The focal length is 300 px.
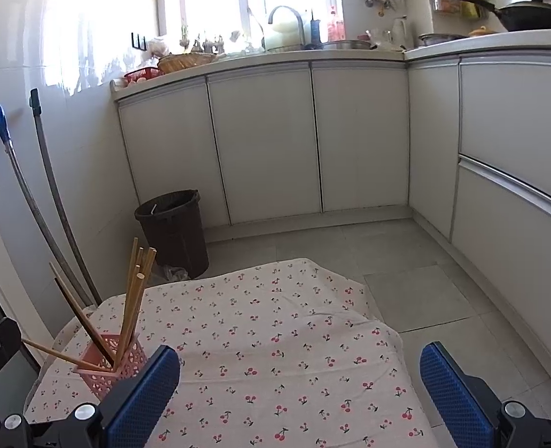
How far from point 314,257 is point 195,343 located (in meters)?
0.777

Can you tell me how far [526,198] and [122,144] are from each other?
1418 mm

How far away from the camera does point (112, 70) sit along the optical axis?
1039mm

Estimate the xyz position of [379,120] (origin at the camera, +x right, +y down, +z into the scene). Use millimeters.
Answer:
(417, -440, 1141)

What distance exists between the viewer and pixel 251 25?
150.3cm

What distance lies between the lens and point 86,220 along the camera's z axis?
86.0 centimetres

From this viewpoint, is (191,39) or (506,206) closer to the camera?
(506,206)

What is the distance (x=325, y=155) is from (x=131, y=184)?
0.839 m

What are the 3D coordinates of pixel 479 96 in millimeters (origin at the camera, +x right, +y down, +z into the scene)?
(549, -382, 639)

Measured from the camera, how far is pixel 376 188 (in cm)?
126.8

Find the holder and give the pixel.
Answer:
[113,367]

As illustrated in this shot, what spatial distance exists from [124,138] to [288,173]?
0.732 metres

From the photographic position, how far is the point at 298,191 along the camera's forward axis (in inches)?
50.04

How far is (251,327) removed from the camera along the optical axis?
0.449 m

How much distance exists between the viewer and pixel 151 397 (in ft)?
0.263

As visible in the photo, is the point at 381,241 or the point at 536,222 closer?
the point at 536,222

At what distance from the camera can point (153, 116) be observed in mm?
1120

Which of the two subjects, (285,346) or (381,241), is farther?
(381,241)
